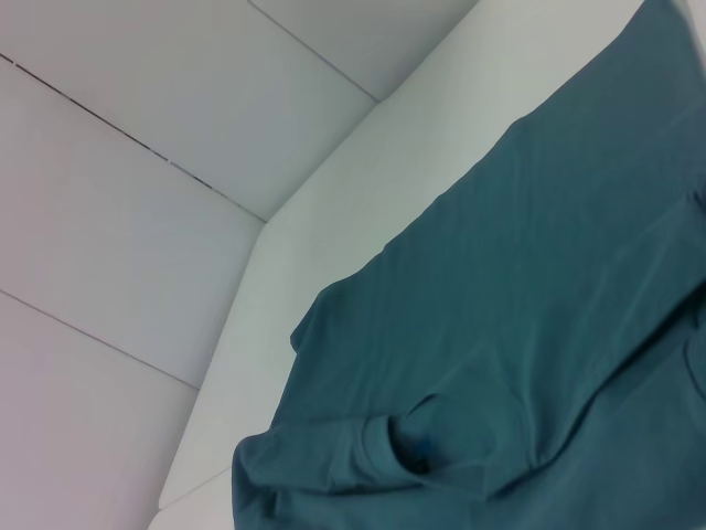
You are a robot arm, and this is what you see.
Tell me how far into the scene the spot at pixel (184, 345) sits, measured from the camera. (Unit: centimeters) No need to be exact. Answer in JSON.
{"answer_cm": 112}
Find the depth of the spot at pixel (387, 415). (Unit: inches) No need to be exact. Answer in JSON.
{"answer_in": 20}
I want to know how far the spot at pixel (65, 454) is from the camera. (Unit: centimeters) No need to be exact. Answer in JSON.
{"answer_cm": 94}
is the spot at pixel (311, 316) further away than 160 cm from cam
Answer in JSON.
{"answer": false}
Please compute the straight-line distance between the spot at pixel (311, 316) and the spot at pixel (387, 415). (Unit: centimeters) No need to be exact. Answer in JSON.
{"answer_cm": 30}
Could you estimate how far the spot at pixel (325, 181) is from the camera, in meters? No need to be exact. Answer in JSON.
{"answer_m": 1.12}
